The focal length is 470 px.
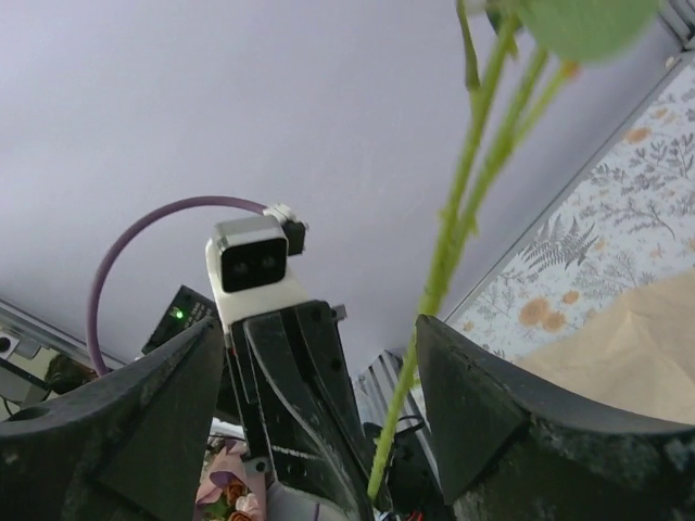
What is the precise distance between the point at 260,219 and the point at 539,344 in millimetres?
467

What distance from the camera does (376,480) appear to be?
0.219 meters

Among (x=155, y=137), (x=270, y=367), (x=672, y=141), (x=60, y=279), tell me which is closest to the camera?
(x=270, y=367)

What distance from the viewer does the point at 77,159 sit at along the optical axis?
70.4 centimetres

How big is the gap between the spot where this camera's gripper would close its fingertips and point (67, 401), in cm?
8.2

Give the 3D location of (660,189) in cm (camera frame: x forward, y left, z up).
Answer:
(61.0, -39.4, 9.0)

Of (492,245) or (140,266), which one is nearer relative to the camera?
(140,266)

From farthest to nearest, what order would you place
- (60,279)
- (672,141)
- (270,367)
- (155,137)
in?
(60,279), (155,137), (672,141), (270,367)

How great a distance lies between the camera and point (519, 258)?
0.751 metres

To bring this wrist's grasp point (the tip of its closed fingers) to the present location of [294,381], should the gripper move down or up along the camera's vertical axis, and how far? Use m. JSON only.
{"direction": "down", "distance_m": 0.046}

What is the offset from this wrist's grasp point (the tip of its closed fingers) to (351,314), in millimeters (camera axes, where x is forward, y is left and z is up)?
(727, -15, -80)

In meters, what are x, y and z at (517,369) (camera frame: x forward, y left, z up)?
(0.100, -0.035, -0.023)

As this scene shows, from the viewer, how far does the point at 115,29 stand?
64.8 cm

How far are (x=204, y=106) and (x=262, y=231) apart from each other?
0.510m

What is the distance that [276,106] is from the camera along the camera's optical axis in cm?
72.3

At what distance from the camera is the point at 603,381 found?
508mm

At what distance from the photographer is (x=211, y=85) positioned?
69.7cm

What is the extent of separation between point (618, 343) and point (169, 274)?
66.1cm

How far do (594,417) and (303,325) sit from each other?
8.51 inches

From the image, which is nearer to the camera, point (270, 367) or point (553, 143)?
point (270, 367)

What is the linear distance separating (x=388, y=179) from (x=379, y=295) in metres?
0.215

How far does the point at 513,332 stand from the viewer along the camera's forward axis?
67.0 cm

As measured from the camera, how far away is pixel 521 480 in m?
0.072

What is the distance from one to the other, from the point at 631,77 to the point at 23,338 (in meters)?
1.110

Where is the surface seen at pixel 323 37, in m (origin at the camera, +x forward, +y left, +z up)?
(0.699, 0.037, 0.332)

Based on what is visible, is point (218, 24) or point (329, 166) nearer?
point (218, 24)

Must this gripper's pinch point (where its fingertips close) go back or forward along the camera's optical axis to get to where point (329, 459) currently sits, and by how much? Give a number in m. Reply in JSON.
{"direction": "forward", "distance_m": 0.080}
